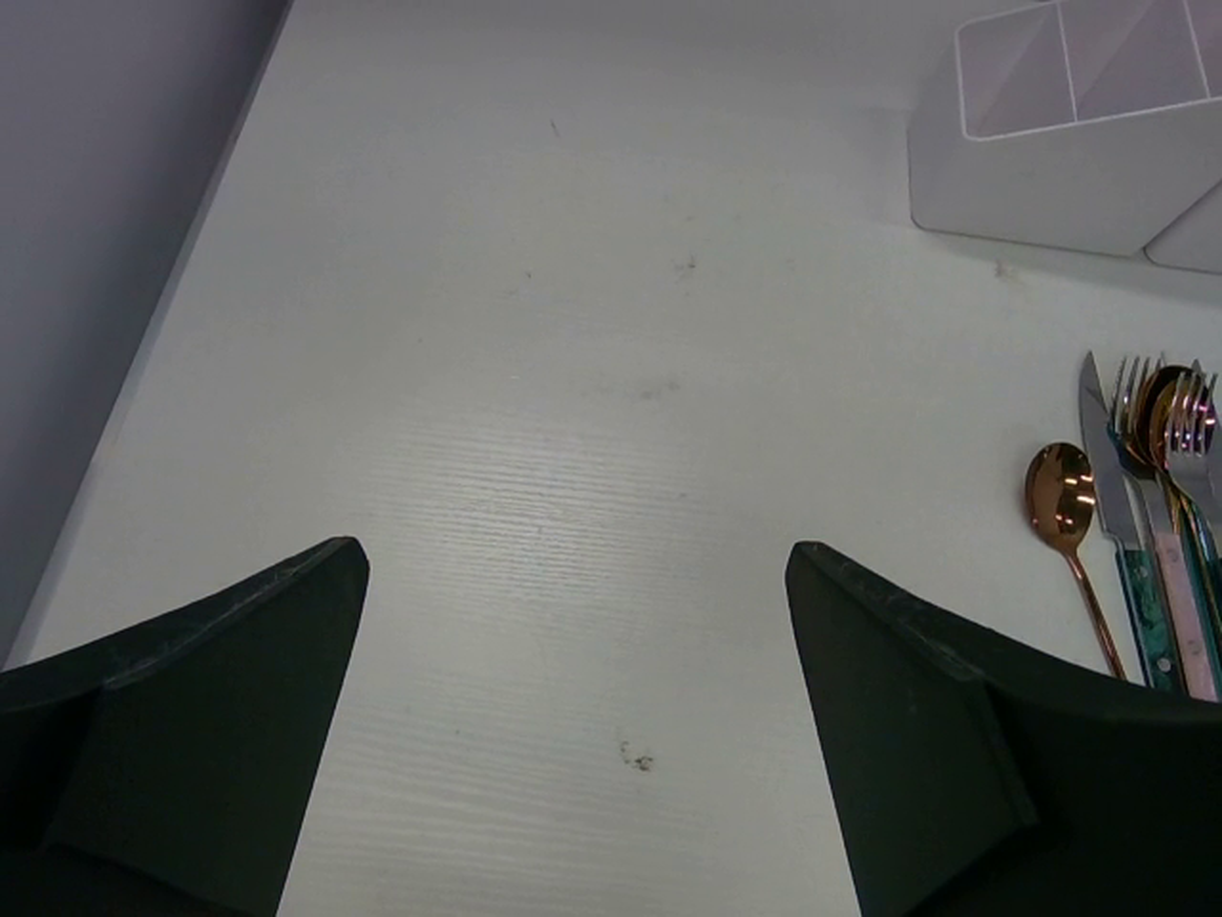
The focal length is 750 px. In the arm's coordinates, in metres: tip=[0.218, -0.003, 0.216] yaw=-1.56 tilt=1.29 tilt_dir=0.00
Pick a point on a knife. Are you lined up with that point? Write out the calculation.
Knife: at (1148, 612)
Where the gripper would land, going straight down: (566, 688)
Gap right in the image ≈ 0.284 m
Gap up in the image ≈ 0.038 m
Image right, in the arm's axes = (cos(yaw), sin(yaw)) = (cos(-1.56), sin(-1.56)) = (0.011, -1.000)
Image up, in the arm's axes = (-sin(yaw), cos(yaw)) = (1.000, 0.011)
Move = gap right × image right + gap up × image up = 0.284 × (0.011, -1.000) + 0.038 × (1.000, 0.011) = (0.041, -0.284) m
Target = tip + move = (0.218, -0.003) + (0.041, -0.284) = (0.259, -0.287) m
Distance to move = √(0.041² + (-0.284)²) = 0.287 m
Lined up (within 0.02 m)? 0.287 ≥ 0.02, so no
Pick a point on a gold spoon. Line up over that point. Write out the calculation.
Gold spoon: at (1058, 488)
Where the gripper would land, going straight down: (566, 688)
Gap right in the image ≈ 0.241 m
Gap up in the image ≈ 0.095 m
Image right, in the arm's axes = (cos(yaw), sin(yaw)) = (cos(-1.56), sin(-1.56)) = (0.011, -1.000)
Image up, in the arm's axes = (-sin(yaw), cos(yaw)) = (1.000, 0.011)
Move = gap right × image right + gap up × image up = 0.241 × (0.011, -1.000) + 0.095 × (1.000, 0.011) = (0.098, -0.240) m
Target = tip + move = (0.218, -0.003) + (0.098, -0.240) = (0.316, -0.243) m
Distance to move = √(0.098² + (-0.240)²) = 0.259 m
Lined up before the move (within 0.02 m)? 0.259 ≥ 0.02, so no
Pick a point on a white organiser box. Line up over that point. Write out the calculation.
White organiser box: at (1066, 128)
Where the gripper would land, going straight down: (566, 688)
Gap right in the image ≈ 0.246 m
Gap up in the image ≈ 0.265 m
Image right, in the arm's axes = (cos(yaw), sin(yaw)) = (cos(-1.56), sin(-1.56)) = (0.011, -1.000)
Image up, in the arm's axes = (-sin(yaw), cos(yaw)) = (1.000, 0.011)
Move = gap right × image right + gap up × image up = 0.246 × (0.011, -1.000) + 0.265 × (1.000, 0.011) = (0.268, -0.243) m
Target = tip + move = (0.218, -0.003) + (0.268, -0.243) = (0.486, -0.246) m
Distance to move = √(0.268² + (-0.243)²) = 0.362 m
Lined up before the move (within 0.02 m)? 0.362 ≥ 0.02, so no
